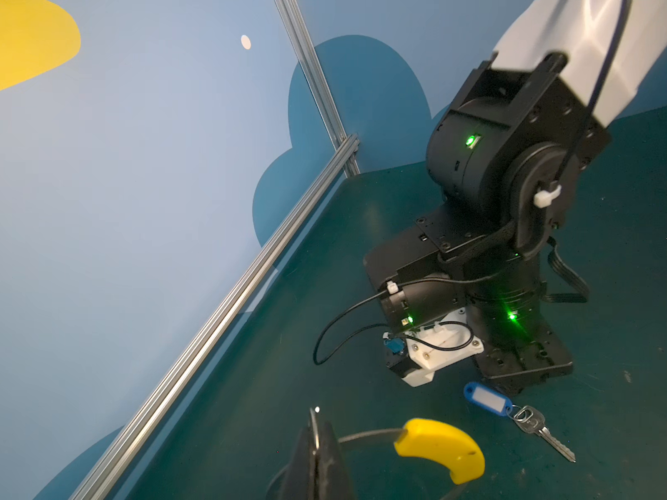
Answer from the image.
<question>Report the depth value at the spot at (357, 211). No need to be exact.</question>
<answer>Maybe 73 cm.</answer>
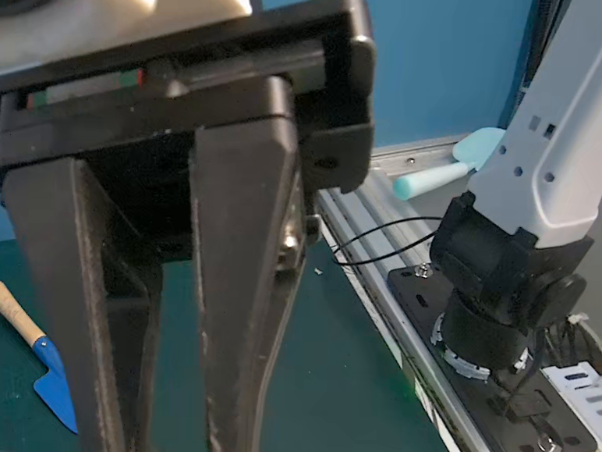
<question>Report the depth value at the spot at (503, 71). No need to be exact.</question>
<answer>Maybe 77 cm.</answer>
